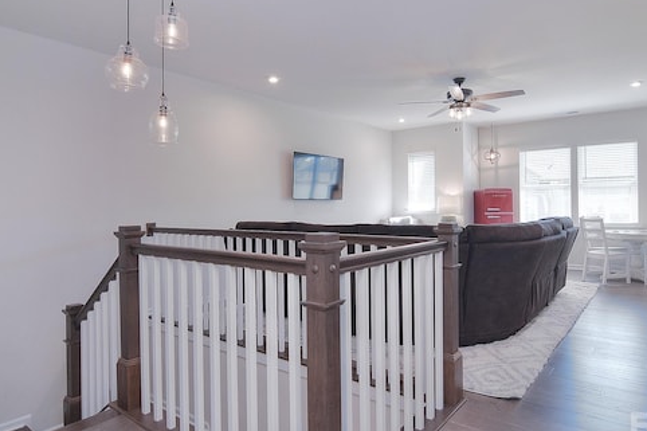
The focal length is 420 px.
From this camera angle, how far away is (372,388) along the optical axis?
8.06 feet

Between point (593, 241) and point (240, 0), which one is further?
point (593, 241)

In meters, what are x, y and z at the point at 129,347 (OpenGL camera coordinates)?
(-1.11, -0.75, -2.45)

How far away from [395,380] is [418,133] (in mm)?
6724

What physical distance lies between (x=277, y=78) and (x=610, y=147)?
5.62 meters

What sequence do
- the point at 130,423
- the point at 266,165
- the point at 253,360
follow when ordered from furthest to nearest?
the point at 266,165, the point at 130,423, the point at 253,360

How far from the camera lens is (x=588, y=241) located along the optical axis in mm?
6135

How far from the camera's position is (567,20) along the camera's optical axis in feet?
10.9

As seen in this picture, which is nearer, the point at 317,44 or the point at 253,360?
the point at 253,360

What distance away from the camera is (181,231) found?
4057mm

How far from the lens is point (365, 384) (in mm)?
1813

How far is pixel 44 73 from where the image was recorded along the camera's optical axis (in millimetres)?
3702

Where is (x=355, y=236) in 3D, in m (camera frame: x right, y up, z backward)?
(0.22, -0.14, -2.81)

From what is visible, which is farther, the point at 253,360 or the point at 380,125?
the point at 380,125

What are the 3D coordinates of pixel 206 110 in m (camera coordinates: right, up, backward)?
(-1.39, 1.25, -4.97)

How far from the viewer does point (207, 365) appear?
357 centimetres

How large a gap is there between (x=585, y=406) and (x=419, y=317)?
118 cm

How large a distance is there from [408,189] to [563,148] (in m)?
2.81

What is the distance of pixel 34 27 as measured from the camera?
348cm

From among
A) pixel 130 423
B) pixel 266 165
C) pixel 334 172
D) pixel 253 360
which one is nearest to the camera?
pixel 253 360

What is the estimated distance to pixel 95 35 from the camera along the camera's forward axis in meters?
3.67

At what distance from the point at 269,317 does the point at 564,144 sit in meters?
7.15

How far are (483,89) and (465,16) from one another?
7.33 ft
